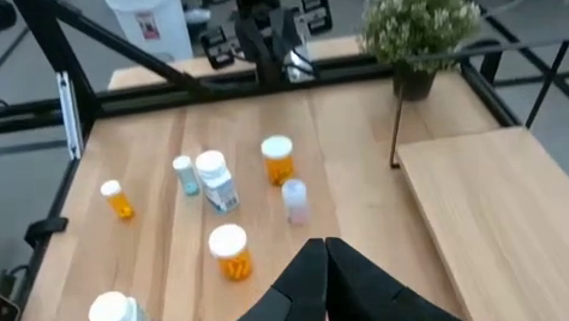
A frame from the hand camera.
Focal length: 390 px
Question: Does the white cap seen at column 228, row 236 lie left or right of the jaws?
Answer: Left

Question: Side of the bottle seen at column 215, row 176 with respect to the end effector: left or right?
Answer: Left

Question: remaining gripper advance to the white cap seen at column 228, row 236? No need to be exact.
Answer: Approx. 31 cm

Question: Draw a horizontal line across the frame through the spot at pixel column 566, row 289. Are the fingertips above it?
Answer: Yes

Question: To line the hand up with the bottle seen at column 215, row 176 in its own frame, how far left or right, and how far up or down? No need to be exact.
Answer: Left: 11 cm, down: 12 cm

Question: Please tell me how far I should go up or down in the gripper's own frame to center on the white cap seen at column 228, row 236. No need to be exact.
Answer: Down: 16 cm

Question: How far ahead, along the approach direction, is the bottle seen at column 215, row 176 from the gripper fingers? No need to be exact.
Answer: Approx. 40 cm

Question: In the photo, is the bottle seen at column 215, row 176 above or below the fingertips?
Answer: Above

